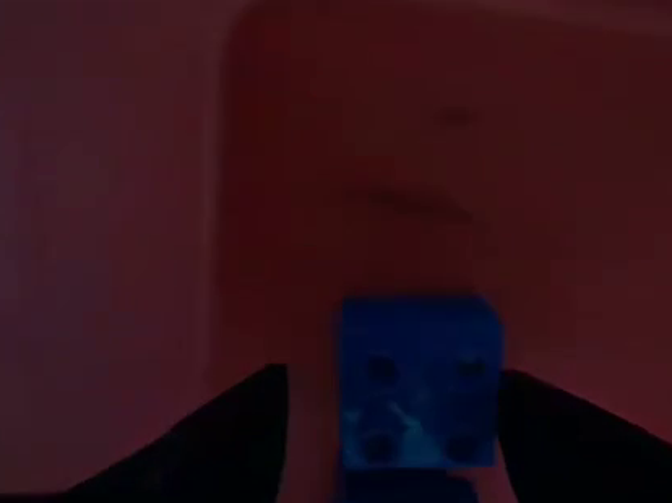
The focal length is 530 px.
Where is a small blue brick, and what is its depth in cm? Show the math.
Pixel: (419, 343)
Opposite edges: (420, 299), (420, 466)
Span in the image = 466 - 299 = 167 px
True span ~ 3.5 cm
Depth = focal length * true span / span in the image = 530 * 3.5 / 167 = 11.1 cm
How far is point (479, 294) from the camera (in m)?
0.120
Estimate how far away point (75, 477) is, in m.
0.135
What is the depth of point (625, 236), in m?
0.116
